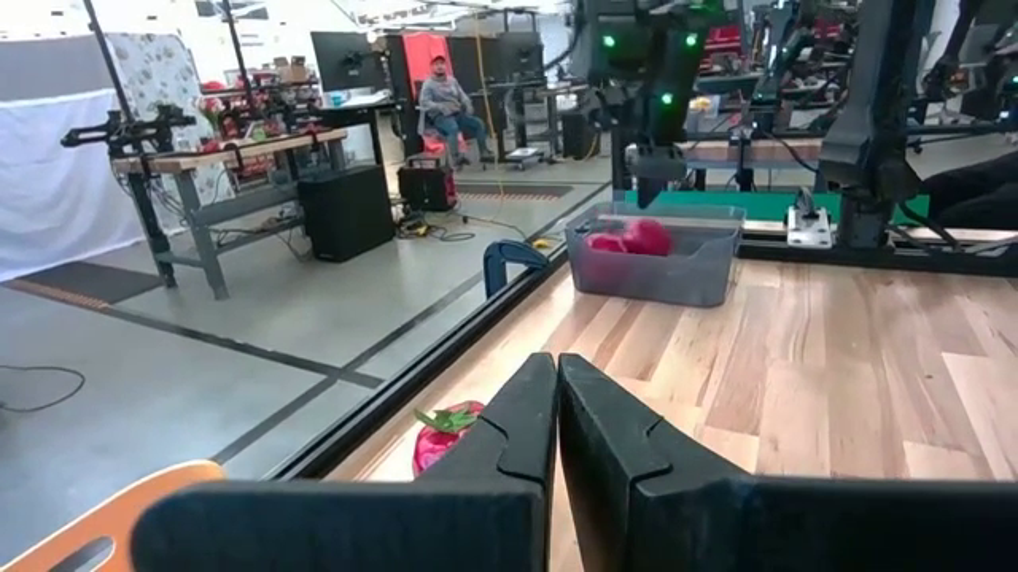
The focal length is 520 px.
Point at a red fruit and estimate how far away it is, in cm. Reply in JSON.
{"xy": [644, 237], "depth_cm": 62.5}
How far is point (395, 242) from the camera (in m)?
4.037
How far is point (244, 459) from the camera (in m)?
1.769
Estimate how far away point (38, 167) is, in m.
3.897
